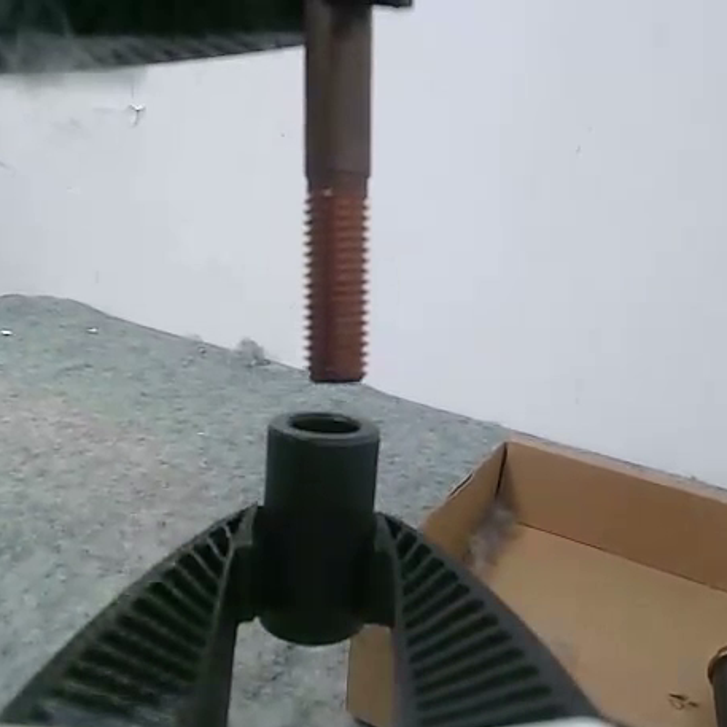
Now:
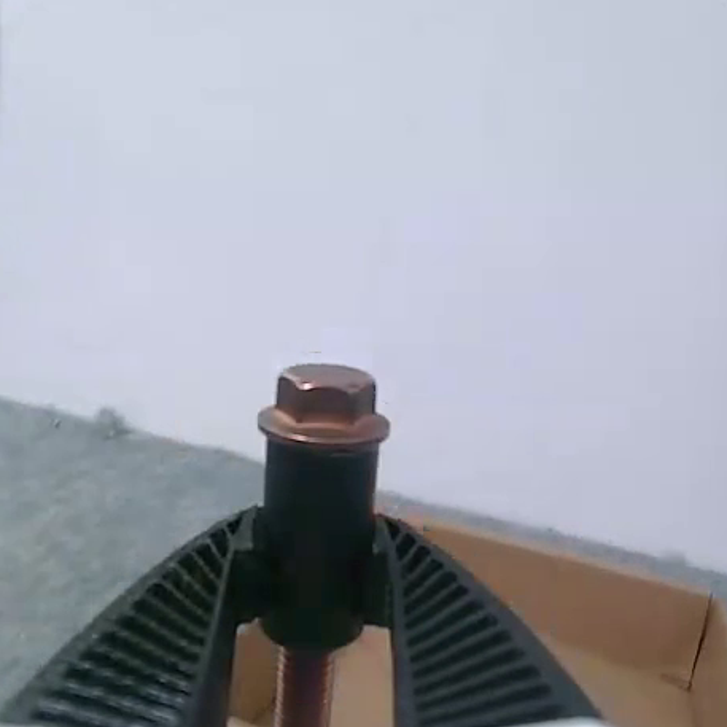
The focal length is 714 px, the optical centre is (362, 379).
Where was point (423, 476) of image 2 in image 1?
[560, 415]
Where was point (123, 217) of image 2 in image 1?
[267, 151]
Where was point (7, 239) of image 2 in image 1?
[158, 175]
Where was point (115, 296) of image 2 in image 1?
[258, 230]
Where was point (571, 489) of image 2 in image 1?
[722, 434]
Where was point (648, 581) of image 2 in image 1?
out of view
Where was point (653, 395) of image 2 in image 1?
out of view
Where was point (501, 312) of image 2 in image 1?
[656, 245]
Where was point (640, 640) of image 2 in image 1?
out of view
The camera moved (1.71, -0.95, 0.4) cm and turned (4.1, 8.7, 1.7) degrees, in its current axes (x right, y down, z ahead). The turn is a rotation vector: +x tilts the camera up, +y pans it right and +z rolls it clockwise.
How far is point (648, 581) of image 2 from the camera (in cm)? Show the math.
In image 1: out of view, so can't triangulate
Depth by eye ≈ 31.4 cm
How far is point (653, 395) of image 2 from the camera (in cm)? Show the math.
In image 1: out of view, so can't triangulate
Depth by eye ≈ 41.9 cm
